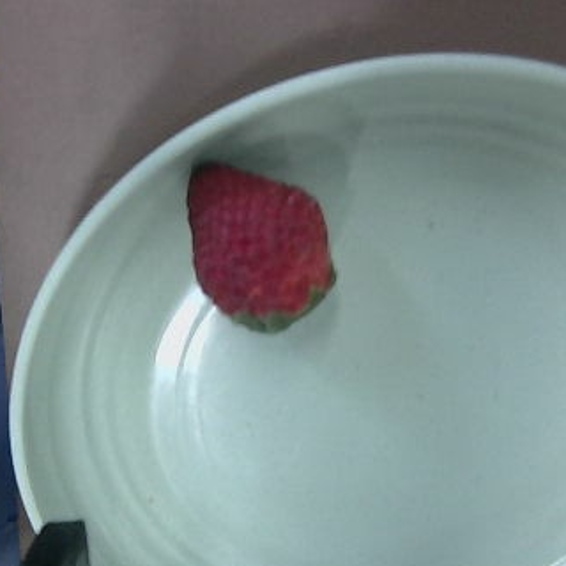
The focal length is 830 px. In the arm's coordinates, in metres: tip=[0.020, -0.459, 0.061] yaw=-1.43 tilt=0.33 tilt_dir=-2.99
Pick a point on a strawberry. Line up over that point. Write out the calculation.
Strawberry: at (262, 257)
Spot straight below the gripper: (320, 357)
Offset right in the image ~ -0.013 m
Offset up in the image ~ 0.040 m
Image right, in the arm's axes = (cos(yaw), sin(yaw)) = (cos(-1.43), sin(-1.43)) = (0.140, -0.990)
Image up, in the arm's axes = (-sin(yaw), cos(yaw)) = (0.990, 0.140)
Move = offset right * image right + offset up * image up = -0.013 * (0.140, -0.990) + 0.040 * (0.990, 0.140) = (0.038, 0.018) m
New position = tip + move = (0.020, -0.459) + (0.038, 0.018) = (0.058, -0.441) m
Distance to move = sqrt(0.038**2 + 0.018**2) = 0.042 m
Already lined up (within 0.02 m)? 0.042 >= 0.02, so no
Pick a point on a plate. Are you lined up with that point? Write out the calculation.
Plate: at (336, 506)
Spot straight below the gripper: (320, 357)
Offset right in the image ~ 0.005 m
Offset up in the image ~ -0.050 m
Image right, in the arm's axes = (cos(yaw), sin(yaw)) = (cos(-1.43), sin(-1.43)) = (0.140, -0.990)
Image up, in the arm's axes = (-sin(yaw), cos(yaw)) = (0.990, 0.140)
Move = offset right * image right + offset up * image up = 0.005 * (0.140, -0.990) + (-0.050) * (0.990, 0.140) = (-0.049, -0.012) m
New position = tip + move = (0.020, -0.459) + (-0.049, -0.012) = (-0.029, -0.471) m
Distance to move = sqrt((-0.049)**2 + (-0.012)**2) = 0.050 m
Lined up (within 0.02 m)? 0.050 >= 0.02, so no
